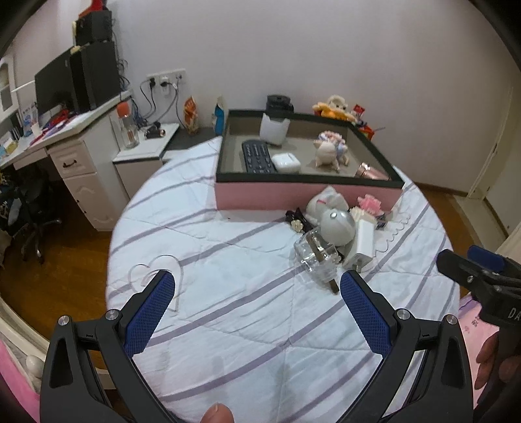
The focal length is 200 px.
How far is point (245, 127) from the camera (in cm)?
40.4
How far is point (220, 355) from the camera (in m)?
0.144
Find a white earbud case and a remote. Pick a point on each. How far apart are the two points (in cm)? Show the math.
White earbud case: at (286, 162), depth ≈ 30.9 cm
Remote: at (256, 156), depth ≈ 32.2 cm
Gap across the image ≈ 4.9 cm
Depth gap = 32.2 - 30.9 = 1.3 cm
Total distance = √(gap across the image² + depth gap²) = √(4.9² + 1.3²) = 5.1 cm
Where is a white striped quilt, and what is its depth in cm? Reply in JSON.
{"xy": [244, 312], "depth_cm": 17.5}
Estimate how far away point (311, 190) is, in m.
0.246
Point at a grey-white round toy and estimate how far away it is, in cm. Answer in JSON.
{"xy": [337, 225], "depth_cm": 20.4}
